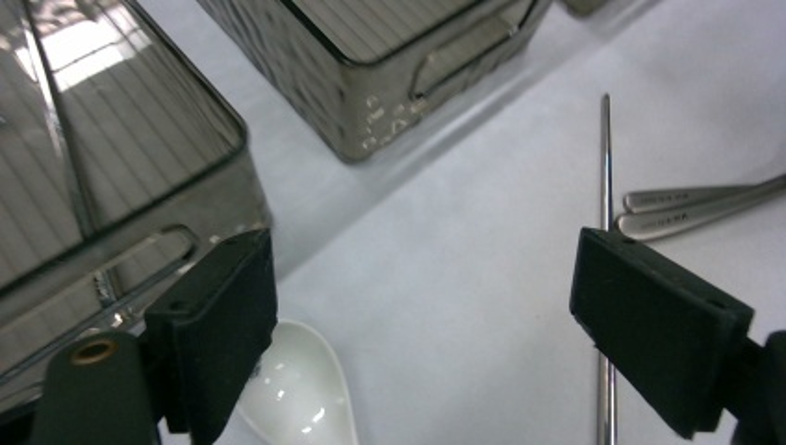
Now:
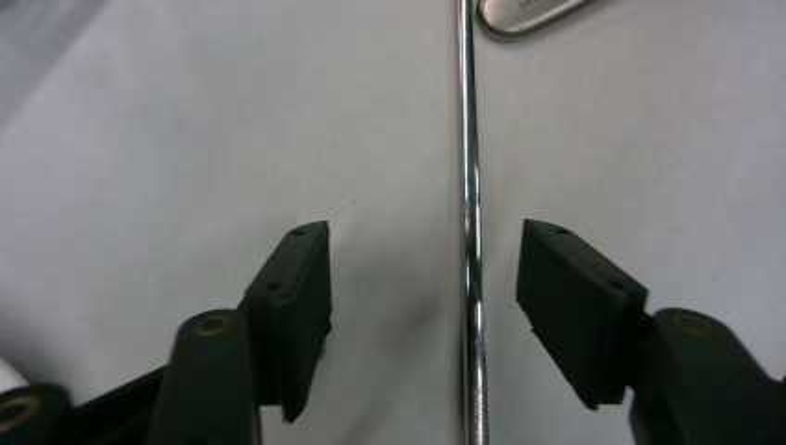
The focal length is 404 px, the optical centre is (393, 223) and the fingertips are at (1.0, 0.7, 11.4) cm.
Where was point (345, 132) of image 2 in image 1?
[536, 273]
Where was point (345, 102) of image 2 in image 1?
[537, 257]
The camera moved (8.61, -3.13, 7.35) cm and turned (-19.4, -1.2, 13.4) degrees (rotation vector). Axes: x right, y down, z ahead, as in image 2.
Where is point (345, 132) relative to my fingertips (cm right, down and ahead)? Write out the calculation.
Match in image 1: (536, 273)
Lens distortion: small
Without the rotation = (536, 273) rotated by (19.4, 1.2, -13.4) degrees = (542, 98)
Parallax in x = 542 - 345 = 197 px
Pixels from centre = 542 - 393 = 149 px
Depth = (focal length × move right - pixels from centre × move ahead) / parallax = (404 × 8.61 - 149 × 7.35) / 197 = (3478.44 - 1095.15) / 197 = 2383.29 / 197 = 12.1 cm
Right of the camera = (x - centre x) × depth / focal length = (345 - 393) × 12.1 / 404 = -1.4 cm
Down from the camera = (y - centre y) × depth / focal length = (132 - 223) × 12.1 / 404 = -2.7 cm
From the fingertips = (right, down, depth) - fingertips = (-1.4, -2.7, 12.1) - (1.0, 0.7, 11.4) = (-2.4, -3.4, 0.7) cm
Is that point where the fingertips would close? no
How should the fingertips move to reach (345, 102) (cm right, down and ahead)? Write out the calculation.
Match in image 1: (537, 257)
Lens distortion: small
Without the rotation = (537, 257) rotated by (19.4, 1.2, -13.4) degrees = (541, 81)
Parallax in x = 541 - 345 = 196 px
Pixels from centre = 541 - 393 = 148 px
Depth = (focal length × move right - pixels from centre × move ahead) / parallax = (404 × 8.61 - 148 × 7.35) / 196 = (3478.44 - 1087.8) / 196 = 2390.64 / 196 = 12.2 cm
Right of the camera = (x - centre x) × depth / focal length = (345 - 393) × 12.2 / 404 = -1.4 cm
Down from the camera = (y - centre y) × depth / focal length = (102 - 223) × 12.2 / 404 = -3.7 cm
From the fingertips = (right, down, depth) - fingertips = (-1.4, -3.7, 12.2) - (1.0, 0.7, 11.4) = (-2.4, -4.4, 0.8) cm
Is that point where the fingertips would close? no
